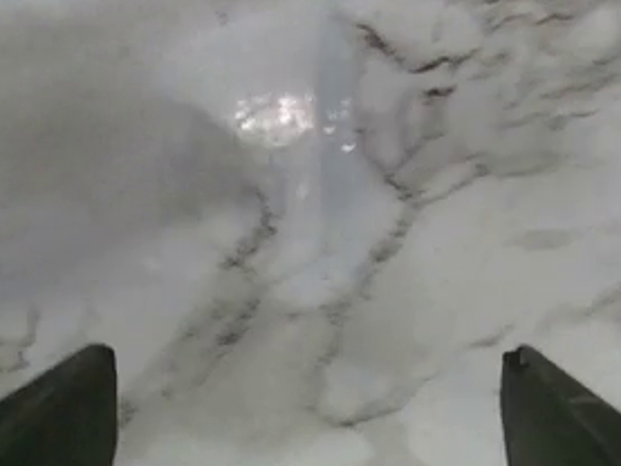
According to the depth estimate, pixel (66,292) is eighteen centimetres from the camera.
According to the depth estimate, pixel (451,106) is twenty centimetres from the camera.
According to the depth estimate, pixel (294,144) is nineteen centimetres from the camera.
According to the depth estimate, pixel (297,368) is twenty-one centimetres from the camera.
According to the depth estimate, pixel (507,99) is twenty-one centimetres from the camera.
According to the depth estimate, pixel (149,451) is twenty centimetres from the camera.
